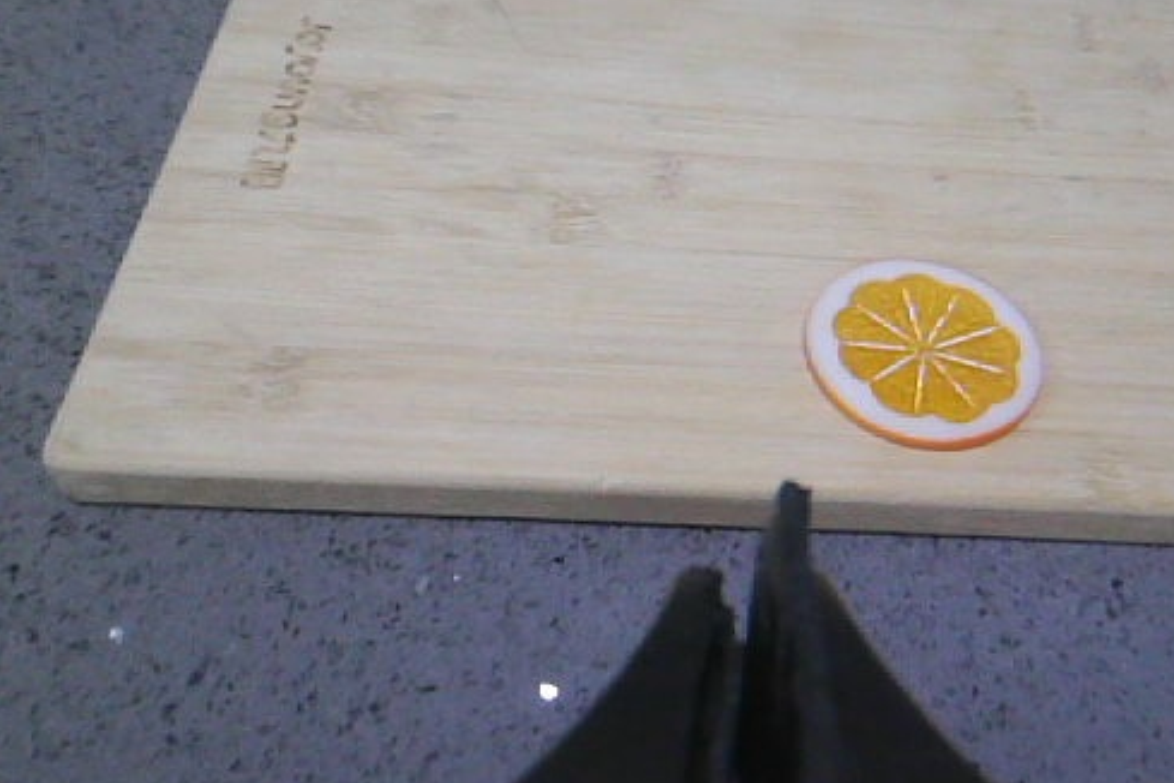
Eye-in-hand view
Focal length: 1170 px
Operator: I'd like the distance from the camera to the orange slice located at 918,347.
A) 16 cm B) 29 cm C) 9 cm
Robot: B
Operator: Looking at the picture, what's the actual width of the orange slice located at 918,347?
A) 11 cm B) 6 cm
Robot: B
